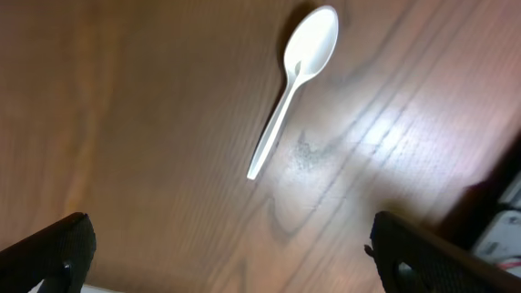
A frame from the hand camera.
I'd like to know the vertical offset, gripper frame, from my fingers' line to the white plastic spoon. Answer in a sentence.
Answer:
To line the gripper up with the white plastic spoon in its own frame, it must move 0.038 m up.
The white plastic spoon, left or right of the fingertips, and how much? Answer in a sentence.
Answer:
Measured sideways from the fingers, the position of the white plastic spoon is 0.070 m to the right.
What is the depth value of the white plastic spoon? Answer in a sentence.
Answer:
The z-distance from the camera to the white plastic spoon is 0.240 m.
